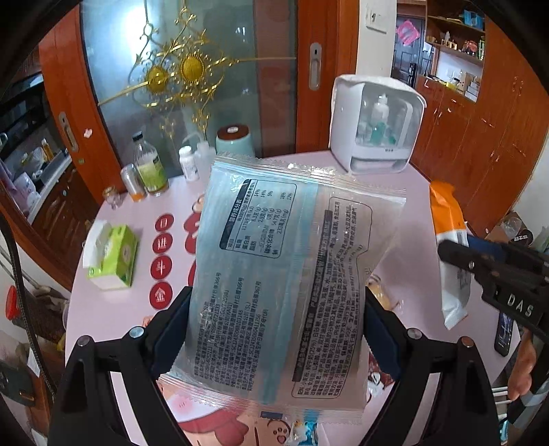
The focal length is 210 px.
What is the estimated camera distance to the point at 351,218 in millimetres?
109

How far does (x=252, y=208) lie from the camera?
0.358 ft

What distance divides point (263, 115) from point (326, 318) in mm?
653

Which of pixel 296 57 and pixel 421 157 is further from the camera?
pixel 421 157

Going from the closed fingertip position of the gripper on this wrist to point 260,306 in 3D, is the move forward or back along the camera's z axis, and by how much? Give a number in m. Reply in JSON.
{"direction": "back", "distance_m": 0.040}

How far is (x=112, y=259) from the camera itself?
0.340 m

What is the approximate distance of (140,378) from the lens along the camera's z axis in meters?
0.045

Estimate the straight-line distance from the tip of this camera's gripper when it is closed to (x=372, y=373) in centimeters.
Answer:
27.4

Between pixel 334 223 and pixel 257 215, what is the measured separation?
0.040 m

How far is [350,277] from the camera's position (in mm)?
98

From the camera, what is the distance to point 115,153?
0.498m

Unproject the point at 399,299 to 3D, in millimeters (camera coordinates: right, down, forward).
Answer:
(248, 132, 346)

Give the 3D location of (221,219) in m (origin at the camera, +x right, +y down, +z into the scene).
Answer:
(-0.027, -0.007, 0.107)

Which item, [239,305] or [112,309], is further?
[112,309]

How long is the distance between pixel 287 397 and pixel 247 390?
0.73 inches

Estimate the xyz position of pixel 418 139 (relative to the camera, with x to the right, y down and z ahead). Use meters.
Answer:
(1.508, -0.965, 1.655)

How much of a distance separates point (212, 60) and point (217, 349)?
62.1 cm

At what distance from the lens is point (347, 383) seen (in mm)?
77

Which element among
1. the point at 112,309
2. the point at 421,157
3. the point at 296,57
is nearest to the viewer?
the point at 112,309

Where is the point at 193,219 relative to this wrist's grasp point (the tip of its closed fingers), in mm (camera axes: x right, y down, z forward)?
(-197, -67, 364)

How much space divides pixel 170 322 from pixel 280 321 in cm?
4.9

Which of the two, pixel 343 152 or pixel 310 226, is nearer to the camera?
pixel 310 226

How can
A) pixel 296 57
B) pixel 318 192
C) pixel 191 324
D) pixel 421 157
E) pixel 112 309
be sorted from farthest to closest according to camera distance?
pixel 421 157 → pixel 296 57 → pixel 112 309 → pixel 318 192 → pixel 191 324

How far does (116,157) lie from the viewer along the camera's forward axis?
0.509 metres

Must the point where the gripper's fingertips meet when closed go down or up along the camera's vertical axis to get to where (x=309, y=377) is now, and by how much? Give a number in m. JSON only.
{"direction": "down", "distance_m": 0.031}

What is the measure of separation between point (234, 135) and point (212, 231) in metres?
0.478

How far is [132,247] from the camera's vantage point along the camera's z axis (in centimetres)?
41.3
